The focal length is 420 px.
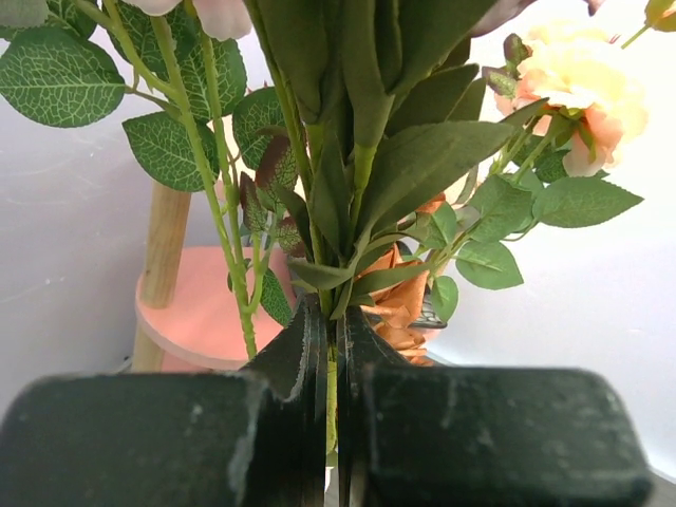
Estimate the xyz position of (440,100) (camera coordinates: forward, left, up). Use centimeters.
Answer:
(9.9, -2.4, 3.7)

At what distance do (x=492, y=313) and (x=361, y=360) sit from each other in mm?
713

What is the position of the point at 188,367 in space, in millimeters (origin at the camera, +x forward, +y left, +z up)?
(390, 142, -105)

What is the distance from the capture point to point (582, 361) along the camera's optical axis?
0.725 metres

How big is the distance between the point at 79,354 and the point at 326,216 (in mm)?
501

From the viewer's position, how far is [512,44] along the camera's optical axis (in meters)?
0.285

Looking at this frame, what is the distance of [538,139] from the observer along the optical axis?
0.255m

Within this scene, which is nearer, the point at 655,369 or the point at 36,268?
the point at 36,268

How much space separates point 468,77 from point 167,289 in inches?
13.82

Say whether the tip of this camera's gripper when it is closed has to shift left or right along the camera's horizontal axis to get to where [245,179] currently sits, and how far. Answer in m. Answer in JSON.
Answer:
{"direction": "left", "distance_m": 0.037}

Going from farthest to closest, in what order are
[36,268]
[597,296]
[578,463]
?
[597,296] > [36,268] > [578,463]

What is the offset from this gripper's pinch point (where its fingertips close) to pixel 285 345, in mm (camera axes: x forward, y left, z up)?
(-52, 9, -3)

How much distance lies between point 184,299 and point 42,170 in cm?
16.2

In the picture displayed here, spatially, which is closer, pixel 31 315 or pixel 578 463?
pixel 578 463

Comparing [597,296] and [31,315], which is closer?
[31,315]

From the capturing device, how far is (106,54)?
127 mm

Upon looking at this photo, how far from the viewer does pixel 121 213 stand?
0.451 m

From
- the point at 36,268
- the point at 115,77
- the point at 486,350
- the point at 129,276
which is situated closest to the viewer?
the point at 115,77

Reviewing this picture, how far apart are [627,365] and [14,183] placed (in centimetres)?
87.7

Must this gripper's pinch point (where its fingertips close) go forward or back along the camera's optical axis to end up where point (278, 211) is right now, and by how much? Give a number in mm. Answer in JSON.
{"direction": "forward", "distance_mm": 31}

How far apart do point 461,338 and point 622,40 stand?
0.597 meters

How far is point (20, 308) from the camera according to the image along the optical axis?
38.1cm

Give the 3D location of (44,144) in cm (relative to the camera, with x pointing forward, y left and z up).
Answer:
(33.0, 23.7, 9.0)

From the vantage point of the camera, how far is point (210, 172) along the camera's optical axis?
0.548ft

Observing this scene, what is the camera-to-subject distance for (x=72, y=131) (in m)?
0.348

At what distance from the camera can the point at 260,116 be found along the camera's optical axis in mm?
167

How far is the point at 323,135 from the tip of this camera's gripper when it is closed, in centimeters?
7.0
